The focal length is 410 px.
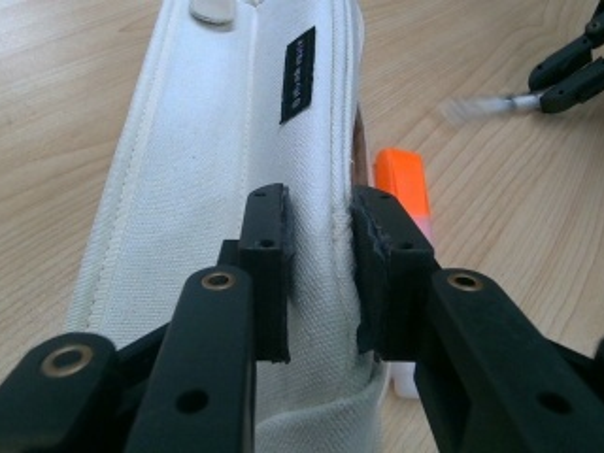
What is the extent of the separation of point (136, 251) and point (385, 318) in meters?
0.12

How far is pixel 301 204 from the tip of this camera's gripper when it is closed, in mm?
11

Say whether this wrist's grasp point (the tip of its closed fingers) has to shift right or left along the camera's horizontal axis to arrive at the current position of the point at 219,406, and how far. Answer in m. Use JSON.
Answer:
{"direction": "left", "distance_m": 0.017}

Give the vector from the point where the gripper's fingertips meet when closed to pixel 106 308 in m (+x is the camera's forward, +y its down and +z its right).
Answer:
(0.037, 0.028, -0.079)

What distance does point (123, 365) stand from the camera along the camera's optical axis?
65 mm

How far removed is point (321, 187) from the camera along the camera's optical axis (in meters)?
0.11

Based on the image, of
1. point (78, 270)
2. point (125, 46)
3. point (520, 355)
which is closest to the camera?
point (520, 355)

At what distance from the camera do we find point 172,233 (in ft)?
0.56

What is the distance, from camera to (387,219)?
9.3cm

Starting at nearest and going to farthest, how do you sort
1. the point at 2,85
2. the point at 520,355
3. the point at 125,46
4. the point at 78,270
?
the point at 520,355, the point at 78,270, the point at 2,85, the point at 125,46

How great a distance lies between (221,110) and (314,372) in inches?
5.80

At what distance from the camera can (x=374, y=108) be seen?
9.73 inches

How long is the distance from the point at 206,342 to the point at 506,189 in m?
0.23

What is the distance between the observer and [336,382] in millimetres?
95

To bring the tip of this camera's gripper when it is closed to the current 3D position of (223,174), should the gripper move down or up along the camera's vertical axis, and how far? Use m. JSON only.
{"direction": "up", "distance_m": 0.026}

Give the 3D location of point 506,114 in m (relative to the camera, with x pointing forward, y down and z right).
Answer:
(0.274, -0.075, 0.136)

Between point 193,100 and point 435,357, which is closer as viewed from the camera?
point 435,357

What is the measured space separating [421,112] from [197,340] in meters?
0.23

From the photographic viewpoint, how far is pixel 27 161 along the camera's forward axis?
177 mm

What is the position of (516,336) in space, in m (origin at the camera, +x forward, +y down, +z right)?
(0.061, 0.016, 0.032)

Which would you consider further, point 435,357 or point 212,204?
point 212,204

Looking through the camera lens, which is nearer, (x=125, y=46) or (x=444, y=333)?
(x=444, y=333)

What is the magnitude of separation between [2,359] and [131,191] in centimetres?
7.8

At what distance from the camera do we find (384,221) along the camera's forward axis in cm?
9.2

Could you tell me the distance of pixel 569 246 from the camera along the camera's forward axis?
0.23m

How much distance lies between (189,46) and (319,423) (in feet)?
0.66

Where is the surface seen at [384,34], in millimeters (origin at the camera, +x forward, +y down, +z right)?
(288, -135, 58)
